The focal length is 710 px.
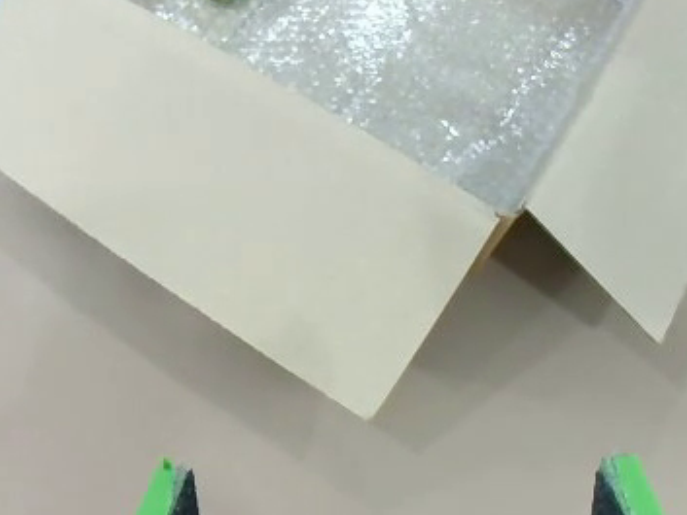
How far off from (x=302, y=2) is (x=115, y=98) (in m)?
0.17

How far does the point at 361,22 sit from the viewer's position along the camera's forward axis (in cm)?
47.2

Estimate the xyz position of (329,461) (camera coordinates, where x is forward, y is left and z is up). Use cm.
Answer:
(40.0, 0.8, -11.9)

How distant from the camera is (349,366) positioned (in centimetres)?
35.9

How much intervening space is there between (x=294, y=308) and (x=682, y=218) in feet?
0.73

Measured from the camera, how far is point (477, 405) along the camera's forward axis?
0.41 meters

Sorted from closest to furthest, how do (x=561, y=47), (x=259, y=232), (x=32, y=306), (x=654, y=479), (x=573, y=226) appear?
(x=573, y=226) → (x=259, y=232) → (x=654, y=479) → (x=32, y=306) → (x=561, y=47)

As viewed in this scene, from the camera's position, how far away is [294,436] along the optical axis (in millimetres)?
405

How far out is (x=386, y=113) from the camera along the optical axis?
0.45 meters

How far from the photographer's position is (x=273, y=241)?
361 mm

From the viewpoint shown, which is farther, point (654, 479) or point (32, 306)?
point (32, 306)

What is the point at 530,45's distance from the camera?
46.2cm

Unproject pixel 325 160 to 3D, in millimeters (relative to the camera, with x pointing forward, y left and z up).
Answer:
(348, 9, 48)

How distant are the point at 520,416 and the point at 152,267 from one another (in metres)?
0.23

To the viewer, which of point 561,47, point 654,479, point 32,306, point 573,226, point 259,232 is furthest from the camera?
point 561,47

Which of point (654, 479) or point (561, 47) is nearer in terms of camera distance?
point (654, 479)

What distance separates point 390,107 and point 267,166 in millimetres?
128

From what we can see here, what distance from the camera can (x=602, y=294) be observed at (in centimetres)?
42.8

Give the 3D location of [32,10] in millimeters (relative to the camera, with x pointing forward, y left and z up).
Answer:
(387, 191, 152)

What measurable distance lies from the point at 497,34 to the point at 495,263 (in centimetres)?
16.3

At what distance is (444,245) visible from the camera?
1.111ft

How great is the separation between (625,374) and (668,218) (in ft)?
0.35

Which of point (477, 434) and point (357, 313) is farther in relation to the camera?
point (477, 434)
